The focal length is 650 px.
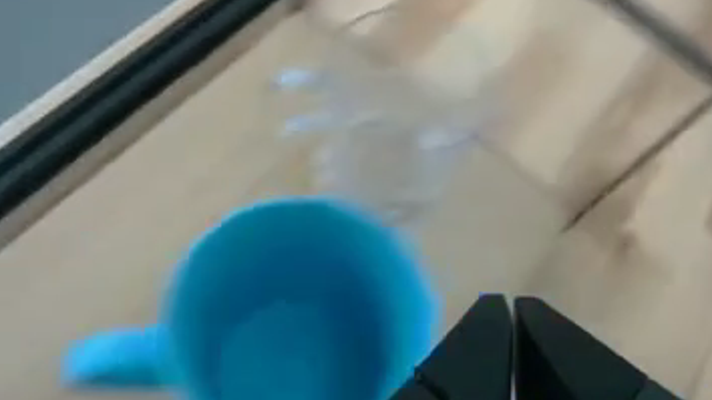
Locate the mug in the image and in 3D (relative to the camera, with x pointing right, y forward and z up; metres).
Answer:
(290, 350), at (-0.027, 0.288, -0.065)

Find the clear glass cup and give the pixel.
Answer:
[377,149]

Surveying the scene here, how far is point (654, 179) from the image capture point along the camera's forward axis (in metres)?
0.412

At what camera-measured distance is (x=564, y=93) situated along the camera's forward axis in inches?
16.91

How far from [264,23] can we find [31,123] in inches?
5.27

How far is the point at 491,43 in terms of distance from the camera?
43.8cm

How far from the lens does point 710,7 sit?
1.611 ft

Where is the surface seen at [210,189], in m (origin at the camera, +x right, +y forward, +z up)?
(-0.066, 0.316, 0.005)

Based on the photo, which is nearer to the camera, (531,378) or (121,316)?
(531,378)

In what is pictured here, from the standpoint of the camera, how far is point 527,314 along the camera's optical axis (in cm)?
9.3

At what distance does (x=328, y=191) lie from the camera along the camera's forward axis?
32.6 cm

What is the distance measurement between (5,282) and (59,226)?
3.0 centimetres

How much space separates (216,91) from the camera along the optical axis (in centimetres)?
33.8

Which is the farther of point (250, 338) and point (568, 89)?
point (568, 89)

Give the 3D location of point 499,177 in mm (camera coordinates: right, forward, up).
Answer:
(78, 346, 12)

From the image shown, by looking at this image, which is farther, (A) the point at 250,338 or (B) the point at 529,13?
(B) the point at 529,13

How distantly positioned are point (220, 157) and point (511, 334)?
254 millimetres

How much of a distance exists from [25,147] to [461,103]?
0.785ft

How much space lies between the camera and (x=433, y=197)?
332mm
